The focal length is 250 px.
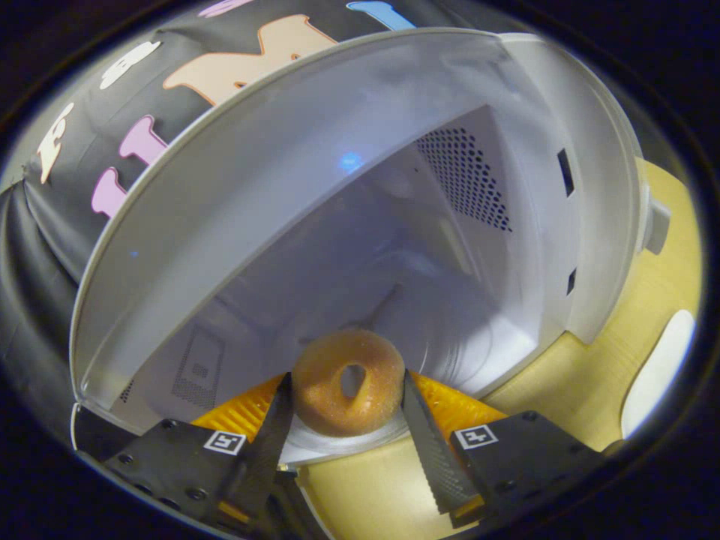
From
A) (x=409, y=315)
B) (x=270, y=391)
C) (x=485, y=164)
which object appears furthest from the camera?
(x=409, y=315)

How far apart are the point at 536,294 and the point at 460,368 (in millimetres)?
98

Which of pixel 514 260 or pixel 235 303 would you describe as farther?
pixel 235 303

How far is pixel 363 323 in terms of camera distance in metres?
0.27

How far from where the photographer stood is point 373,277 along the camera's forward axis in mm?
317

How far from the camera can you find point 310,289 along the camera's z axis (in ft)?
1.05

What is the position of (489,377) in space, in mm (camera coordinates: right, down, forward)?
(105, 95, 152)

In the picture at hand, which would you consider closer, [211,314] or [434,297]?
[434,297]

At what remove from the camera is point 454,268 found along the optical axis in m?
0.23

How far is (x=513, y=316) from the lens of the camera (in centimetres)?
16.0

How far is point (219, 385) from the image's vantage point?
0.682ft

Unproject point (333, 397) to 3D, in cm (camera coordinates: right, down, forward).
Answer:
(-1.3, 7.9, 11.3)

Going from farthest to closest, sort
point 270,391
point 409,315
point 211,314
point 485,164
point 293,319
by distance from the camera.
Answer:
point 293,319, point 211,314, point 409,315, point 270,391, point 485,164

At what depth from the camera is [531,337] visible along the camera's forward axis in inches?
5.84

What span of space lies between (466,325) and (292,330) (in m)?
0.23

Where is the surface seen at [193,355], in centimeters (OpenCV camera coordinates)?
(-19.2, 11.3, 21.2)

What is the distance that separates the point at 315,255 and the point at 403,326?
15.0 cm

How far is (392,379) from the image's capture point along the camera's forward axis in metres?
0.12

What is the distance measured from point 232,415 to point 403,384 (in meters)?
0.10

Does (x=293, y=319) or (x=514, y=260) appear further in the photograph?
(x=293, y=319)

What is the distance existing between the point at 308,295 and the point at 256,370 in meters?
0.14

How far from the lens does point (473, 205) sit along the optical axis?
11.6cm

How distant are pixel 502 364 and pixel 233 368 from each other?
0.30m
